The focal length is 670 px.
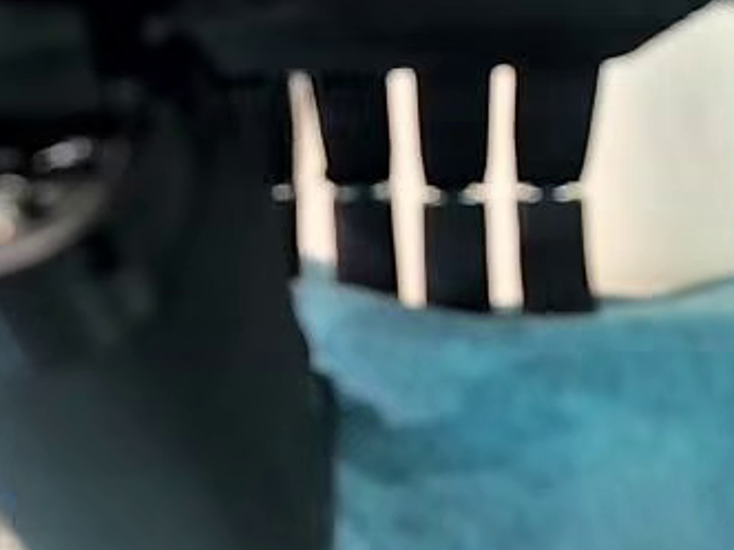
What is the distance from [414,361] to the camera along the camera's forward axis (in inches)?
4.52

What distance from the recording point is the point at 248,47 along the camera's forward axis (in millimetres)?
70

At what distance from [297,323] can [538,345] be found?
0.151 feet

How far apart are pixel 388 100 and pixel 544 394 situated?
0.06 meters

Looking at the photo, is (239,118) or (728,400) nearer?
(239,118)

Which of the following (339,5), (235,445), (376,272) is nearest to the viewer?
(339,5)

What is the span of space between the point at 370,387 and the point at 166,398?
4.3 cm

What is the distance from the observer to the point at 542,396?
4.35 inches

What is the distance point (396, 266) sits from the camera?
146 mm

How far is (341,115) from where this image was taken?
12.8 cm

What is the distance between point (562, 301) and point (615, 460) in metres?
0.03

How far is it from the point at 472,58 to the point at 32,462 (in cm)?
6.2

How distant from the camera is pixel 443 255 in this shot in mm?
143

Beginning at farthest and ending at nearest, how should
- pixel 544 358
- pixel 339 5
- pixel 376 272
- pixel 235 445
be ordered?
pixel 376 272 > pixel 544 358 > pixel 235 445 > pixel 339 5

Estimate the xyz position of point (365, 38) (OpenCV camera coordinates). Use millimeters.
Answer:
(0, -25, 67)

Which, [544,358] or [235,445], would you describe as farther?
[544,358]

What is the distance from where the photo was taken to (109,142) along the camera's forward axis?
0.07 meters

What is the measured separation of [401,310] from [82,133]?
69 millimetres

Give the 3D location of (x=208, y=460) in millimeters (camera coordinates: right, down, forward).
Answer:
(-18, 21, 82)

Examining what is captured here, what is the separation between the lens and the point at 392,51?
0.07 meters

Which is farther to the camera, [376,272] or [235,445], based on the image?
[376,272]

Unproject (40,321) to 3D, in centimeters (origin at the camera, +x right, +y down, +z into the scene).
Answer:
(-2.9, 0.4, 6.5)

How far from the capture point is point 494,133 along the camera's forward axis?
0.13 m
